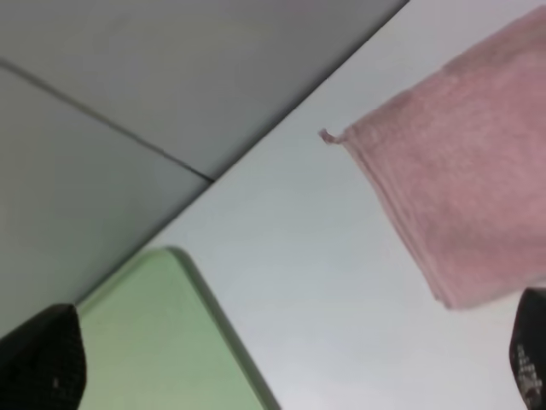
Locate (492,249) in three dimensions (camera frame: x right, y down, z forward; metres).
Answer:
(0.147, 0.028, 0.356)

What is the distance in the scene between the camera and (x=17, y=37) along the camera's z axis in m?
0.282

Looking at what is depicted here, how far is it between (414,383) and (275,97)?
25.8cm

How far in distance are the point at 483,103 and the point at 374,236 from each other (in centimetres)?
12.4

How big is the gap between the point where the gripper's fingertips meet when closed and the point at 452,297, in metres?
0.268

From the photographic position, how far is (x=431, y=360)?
35.9cm

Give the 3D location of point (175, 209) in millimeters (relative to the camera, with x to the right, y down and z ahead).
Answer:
(-98, 1, 494)

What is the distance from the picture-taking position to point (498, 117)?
0.373 m

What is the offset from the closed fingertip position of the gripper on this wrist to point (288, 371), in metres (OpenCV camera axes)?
(0.005, 0.096, 0.277)

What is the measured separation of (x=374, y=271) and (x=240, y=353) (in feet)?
0.423

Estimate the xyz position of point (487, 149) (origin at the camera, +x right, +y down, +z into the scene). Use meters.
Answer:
(0.149, -0.042, 0.371)

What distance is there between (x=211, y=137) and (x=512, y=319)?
0.892ft

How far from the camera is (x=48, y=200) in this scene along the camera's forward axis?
1.278ft

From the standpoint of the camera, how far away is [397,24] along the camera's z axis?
437 mm

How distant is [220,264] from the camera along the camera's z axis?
45.3cm

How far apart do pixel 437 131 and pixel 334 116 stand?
9.0 centimetres

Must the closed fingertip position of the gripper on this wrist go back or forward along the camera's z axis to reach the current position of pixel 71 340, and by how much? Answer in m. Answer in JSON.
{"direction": "back", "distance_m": 0.024}

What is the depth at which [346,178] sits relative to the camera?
16.62 inches

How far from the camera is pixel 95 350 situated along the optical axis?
98 mm

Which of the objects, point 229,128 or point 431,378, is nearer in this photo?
point 431,378

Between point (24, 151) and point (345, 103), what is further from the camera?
point (345, 103)

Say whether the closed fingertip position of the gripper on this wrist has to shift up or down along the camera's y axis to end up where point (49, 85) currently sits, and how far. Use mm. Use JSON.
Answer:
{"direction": "up", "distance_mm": 104}

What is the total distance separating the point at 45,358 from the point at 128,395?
28 mm

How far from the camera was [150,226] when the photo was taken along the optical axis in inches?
19.38
